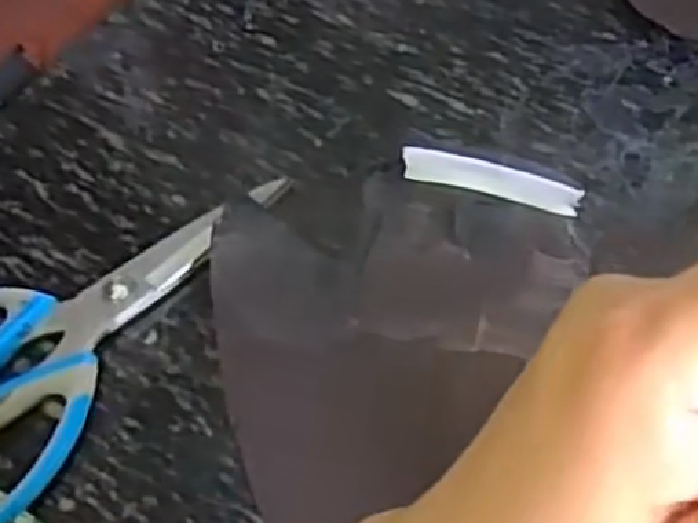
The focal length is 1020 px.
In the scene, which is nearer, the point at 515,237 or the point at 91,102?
the point at 515,237

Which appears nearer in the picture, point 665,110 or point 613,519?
point 613,519

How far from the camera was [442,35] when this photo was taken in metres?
0.46

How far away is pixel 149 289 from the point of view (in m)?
0.41

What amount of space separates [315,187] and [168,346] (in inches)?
3.36

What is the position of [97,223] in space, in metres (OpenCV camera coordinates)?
(-0.099, -0.015, 0.440)

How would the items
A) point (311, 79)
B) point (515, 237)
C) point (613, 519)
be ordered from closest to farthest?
point (613, 519) → point (515, 237) → point (311, 79)

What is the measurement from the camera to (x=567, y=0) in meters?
0.45

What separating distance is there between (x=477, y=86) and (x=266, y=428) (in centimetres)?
17.2

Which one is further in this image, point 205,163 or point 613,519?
point 205,163

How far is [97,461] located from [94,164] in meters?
0.13

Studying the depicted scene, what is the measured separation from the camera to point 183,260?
40.9cm

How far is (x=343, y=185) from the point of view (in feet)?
1.39

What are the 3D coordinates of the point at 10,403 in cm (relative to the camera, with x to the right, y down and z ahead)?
(-11.8, 5.1, 39.4)

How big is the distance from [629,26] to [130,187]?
8.84 inches

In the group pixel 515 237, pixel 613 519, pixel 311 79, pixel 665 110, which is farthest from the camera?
pixel 311 79

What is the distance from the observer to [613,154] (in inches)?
15.92

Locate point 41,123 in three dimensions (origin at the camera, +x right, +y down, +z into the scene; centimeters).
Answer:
(-12.9, -6.0, 47.4)

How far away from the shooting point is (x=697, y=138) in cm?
39.7

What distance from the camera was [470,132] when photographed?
0.43 m

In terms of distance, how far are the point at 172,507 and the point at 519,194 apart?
164 millimetres

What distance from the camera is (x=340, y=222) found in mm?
416

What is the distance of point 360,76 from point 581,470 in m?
0.31
